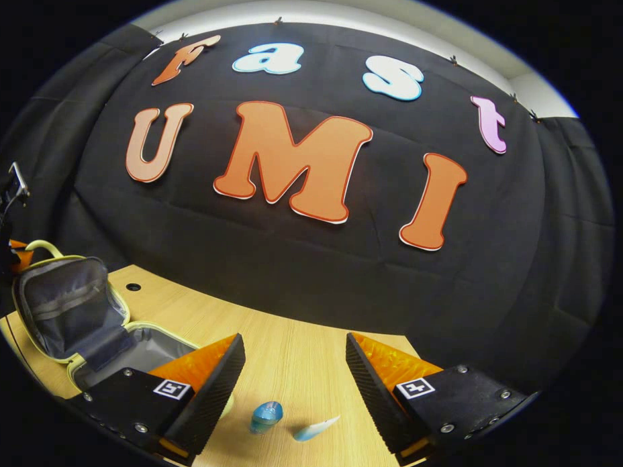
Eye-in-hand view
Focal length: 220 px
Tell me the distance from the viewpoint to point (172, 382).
5.7 cm
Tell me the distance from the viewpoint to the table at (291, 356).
47.0 cm
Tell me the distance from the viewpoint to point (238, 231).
55.9 cm
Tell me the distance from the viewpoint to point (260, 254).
57.7 cm
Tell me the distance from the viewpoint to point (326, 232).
55.1 cm
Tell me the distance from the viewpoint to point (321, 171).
51.4 cm
